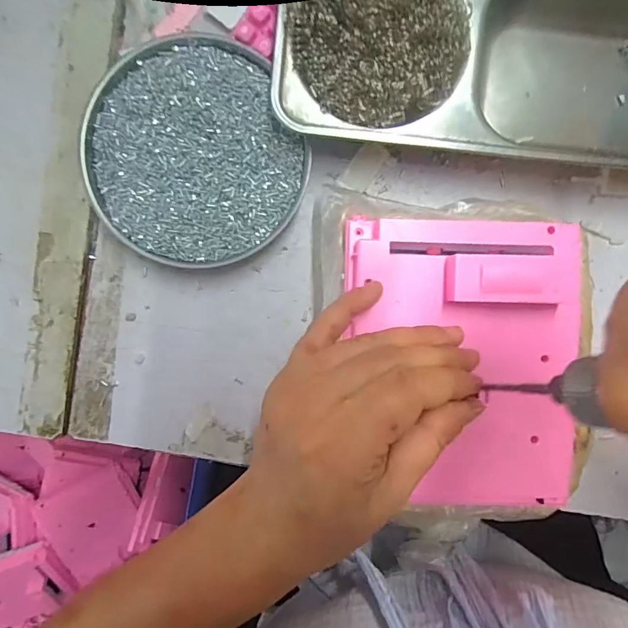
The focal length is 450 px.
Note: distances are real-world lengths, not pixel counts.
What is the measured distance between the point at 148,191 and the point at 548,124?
260 mm

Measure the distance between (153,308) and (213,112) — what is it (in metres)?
0.130

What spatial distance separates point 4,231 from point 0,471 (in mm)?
618

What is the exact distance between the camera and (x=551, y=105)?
0.953 feet

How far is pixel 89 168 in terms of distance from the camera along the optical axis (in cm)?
27.3

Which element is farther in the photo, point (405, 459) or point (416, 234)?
point (416, 234)

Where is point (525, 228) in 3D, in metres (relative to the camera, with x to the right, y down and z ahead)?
(0.112, -0.046, 0.237)

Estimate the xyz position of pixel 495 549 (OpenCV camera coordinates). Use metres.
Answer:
(0.127, 0.165, 0.313)

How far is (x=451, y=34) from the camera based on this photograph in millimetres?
248

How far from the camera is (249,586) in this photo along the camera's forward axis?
202mm

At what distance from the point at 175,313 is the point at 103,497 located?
51.3 centimetres

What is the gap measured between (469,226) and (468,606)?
0.635 ft

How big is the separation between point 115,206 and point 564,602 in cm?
32.7

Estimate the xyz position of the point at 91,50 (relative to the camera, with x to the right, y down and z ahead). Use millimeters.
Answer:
(-143, -169, 286)

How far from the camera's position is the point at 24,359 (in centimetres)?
28.8

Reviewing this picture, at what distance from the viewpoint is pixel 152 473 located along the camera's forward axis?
688 mm

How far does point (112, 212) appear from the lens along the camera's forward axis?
0.892 feet

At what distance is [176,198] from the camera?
0.902 ft

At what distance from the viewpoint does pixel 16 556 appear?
2.067ft

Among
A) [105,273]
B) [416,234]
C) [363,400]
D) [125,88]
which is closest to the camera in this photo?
[363,400]

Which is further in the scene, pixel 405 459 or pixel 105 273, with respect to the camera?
pixel 105 273

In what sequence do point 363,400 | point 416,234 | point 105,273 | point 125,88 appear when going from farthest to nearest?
point 105,273 → point 125,88 → point 416,234 → point 363,400
